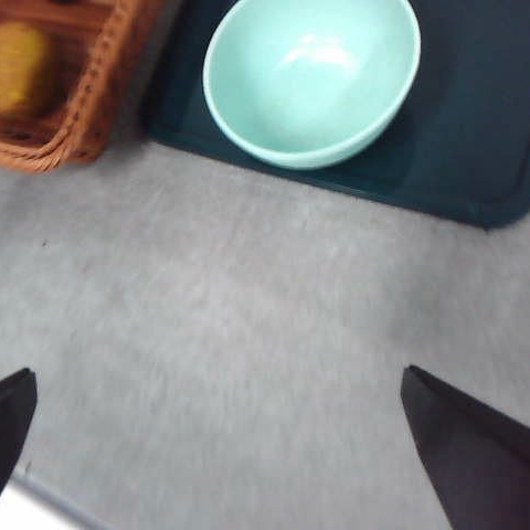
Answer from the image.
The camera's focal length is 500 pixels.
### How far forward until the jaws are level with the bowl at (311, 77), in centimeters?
24.7 centimeters

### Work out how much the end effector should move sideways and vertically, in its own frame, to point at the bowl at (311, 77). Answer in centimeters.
right 6.1 centimeters and up 6.7 centimeters

